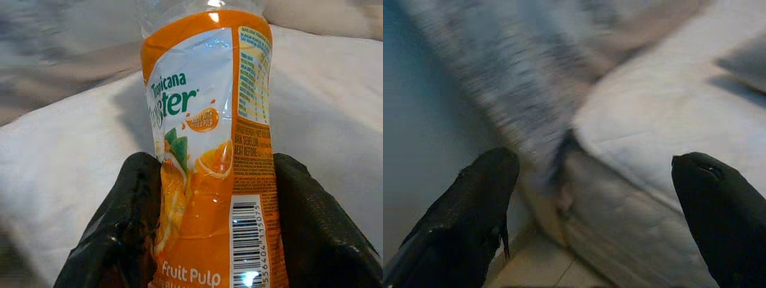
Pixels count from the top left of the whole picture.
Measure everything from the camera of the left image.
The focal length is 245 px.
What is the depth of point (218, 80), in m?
0.075
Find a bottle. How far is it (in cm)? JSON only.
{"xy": [210, 151], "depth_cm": 7.2}
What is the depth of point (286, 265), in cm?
7.6
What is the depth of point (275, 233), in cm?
7.5
